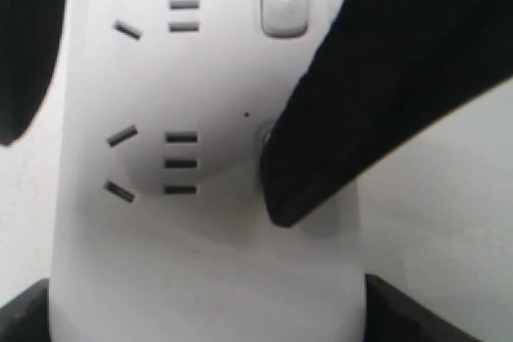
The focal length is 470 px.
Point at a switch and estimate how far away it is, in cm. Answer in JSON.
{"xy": [283, 12], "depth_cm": 11.9}
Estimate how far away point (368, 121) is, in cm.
6.1
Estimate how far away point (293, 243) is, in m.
0.105
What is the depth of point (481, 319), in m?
0.127
